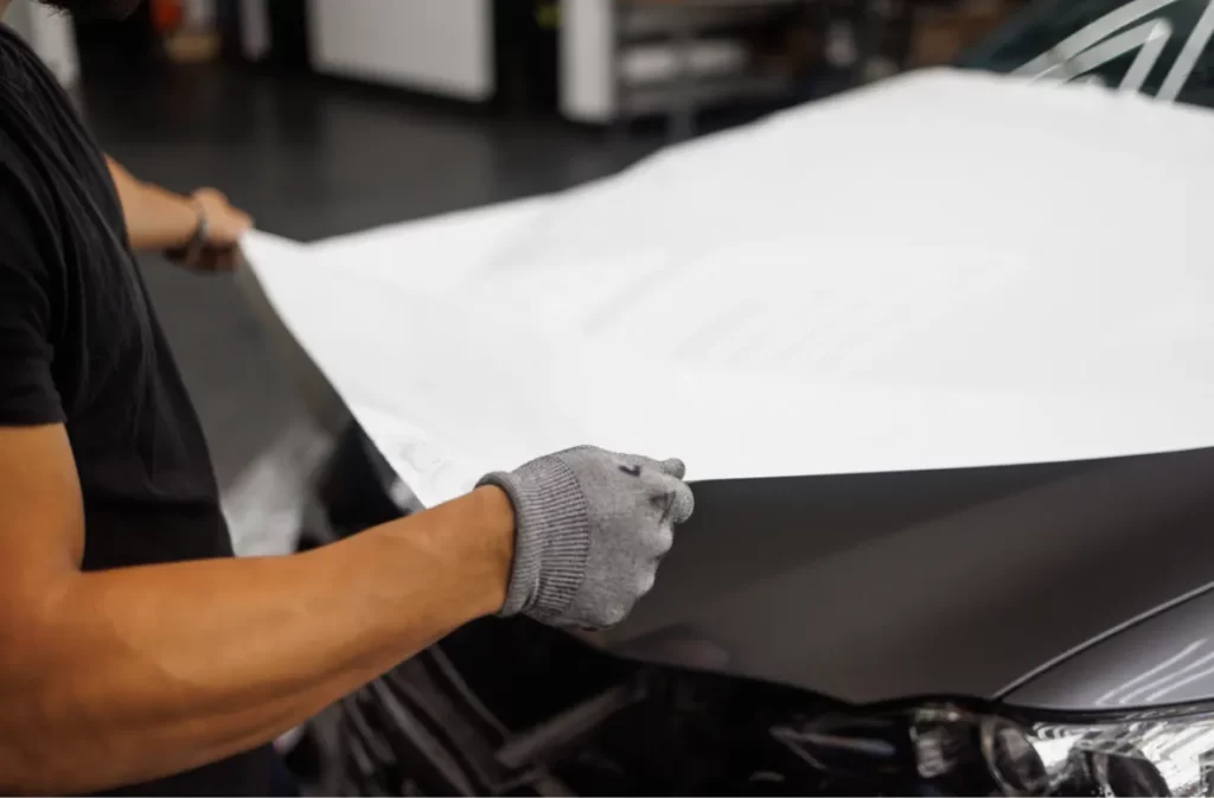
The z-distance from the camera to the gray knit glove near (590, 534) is 39.5 inches.
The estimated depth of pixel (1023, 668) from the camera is 41.6 inches.
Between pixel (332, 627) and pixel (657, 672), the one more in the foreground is pixel (332, 627).
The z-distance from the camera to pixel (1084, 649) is 41.5 inches.
